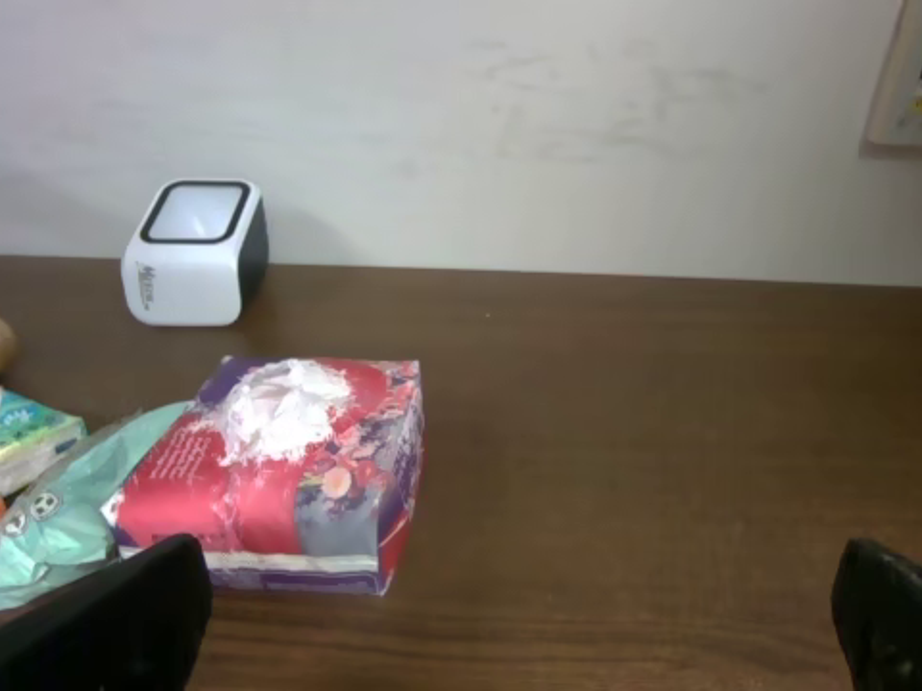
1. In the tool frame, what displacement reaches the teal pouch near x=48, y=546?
200 mm to the left, 117 mm down and 130 mm forward
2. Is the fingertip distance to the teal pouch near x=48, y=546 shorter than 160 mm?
No
